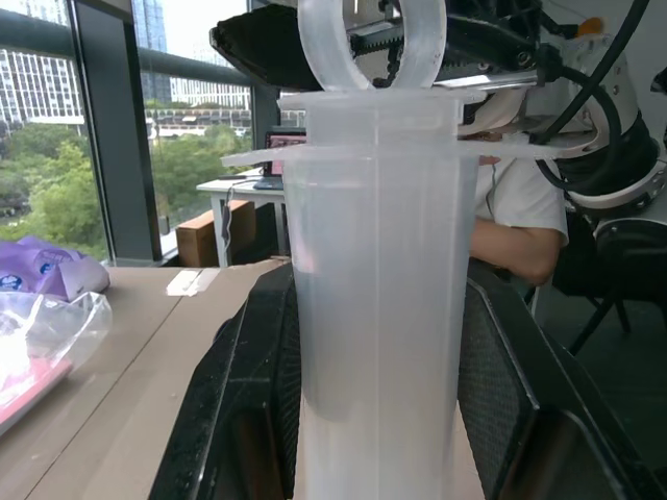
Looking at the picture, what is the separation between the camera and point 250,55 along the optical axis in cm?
13.2

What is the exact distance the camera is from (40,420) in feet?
1.100

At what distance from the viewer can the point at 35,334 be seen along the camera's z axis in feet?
1.255

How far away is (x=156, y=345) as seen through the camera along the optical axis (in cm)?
45.4

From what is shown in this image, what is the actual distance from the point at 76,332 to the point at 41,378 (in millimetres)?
55

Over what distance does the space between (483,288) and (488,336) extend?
0.012 metres

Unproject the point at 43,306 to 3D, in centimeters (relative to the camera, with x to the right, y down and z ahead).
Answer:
(-28.4, 5.4, 39.5)

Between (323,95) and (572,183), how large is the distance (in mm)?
284

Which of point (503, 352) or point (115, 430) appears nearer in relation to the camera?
point (503, 352)

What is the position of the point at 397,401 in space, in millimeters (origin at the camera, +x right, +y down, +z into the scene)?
(13, 30, 81)

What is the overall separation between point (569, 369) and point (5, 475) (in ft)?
1.226

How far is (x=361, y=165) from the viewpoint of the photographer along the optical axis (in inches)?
2.68

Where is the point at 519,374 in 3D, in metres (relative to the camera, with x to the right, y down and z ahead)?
(0.027, 0.018, 0.058)

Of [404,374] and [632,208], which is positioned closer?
[404,374]

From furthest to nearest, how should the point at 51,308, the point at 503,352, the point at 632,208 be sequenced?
the point at 51,308 → the point at 632,208 → the point at 503,352

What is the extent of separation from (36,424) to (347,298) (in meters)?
0.379

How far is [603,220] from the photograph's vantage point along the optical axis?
0.312m

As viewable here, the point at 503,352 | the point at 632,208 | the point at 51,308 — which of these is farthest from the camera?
the point at 51,308

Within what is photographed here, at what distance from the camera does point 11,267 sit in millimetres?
450

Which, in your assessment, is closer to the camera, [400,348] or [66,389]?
[400,348]

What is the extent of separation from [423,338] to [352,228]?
0.025m

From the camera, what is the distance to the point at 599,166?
0.279 m

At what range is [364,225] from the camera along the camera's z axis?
7.1cm
